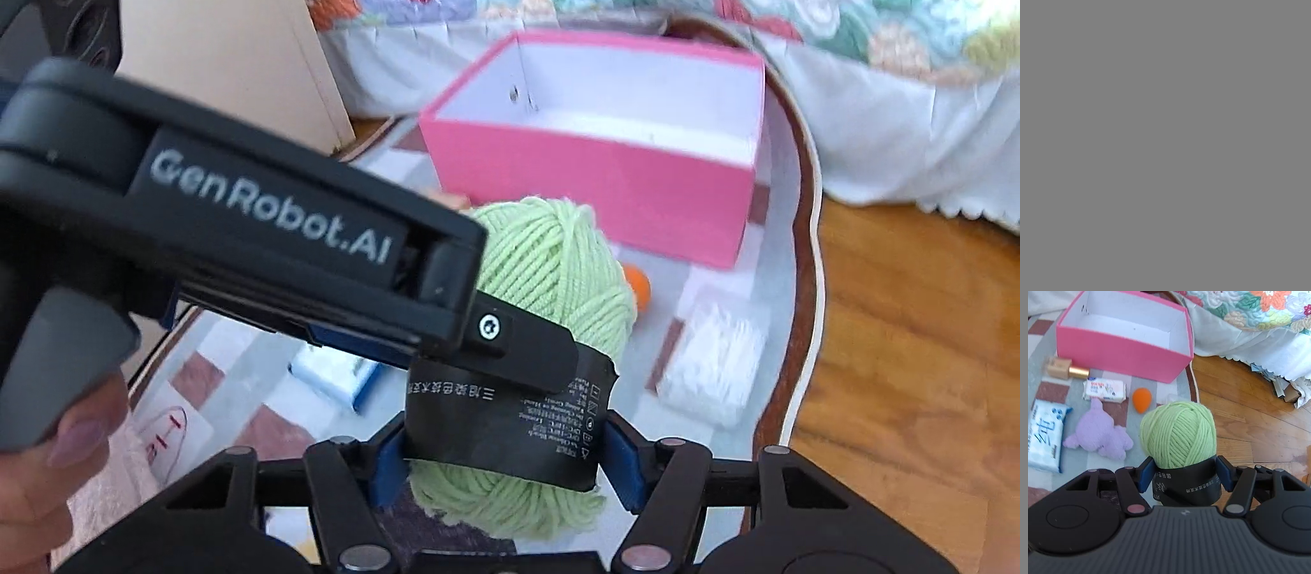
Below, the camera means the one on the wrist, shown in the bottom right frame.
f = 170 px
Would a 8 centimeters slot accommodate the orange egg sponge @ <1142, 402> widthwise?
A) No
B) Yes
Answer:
B
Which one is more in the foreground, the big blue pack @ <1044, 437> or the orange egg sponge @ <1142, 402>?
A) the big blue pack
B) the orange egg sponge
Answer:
A
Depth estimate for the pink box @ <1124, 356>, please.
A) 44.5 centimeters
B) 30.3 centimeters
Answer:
B
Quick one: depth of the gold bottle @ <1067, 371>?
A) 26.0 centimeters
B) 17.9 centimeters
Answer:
A
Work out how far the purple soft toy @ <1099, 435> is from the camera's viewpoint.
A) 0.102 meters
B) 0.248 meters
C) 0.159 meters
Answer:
B
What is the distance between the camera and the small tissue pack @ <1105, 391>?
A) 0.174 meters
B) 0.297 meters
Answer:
B
